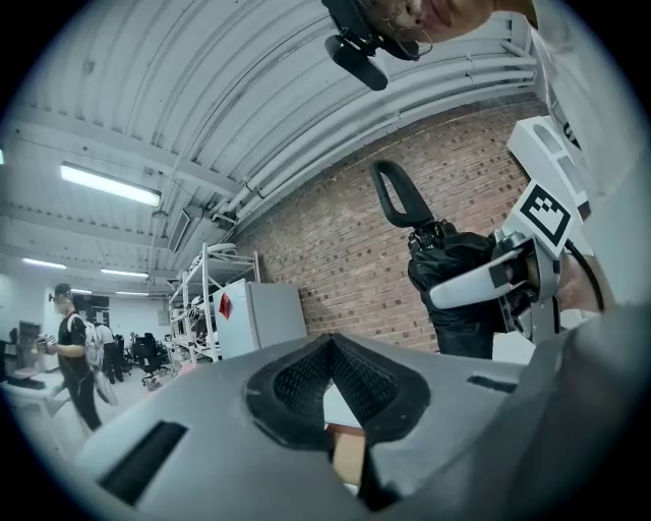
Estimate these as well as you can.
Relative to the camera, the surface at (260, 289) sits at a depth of 101 cm.
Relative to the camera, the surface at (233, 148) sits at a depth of 128 cm.
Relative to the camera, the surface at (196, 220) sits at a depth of 171 cm.
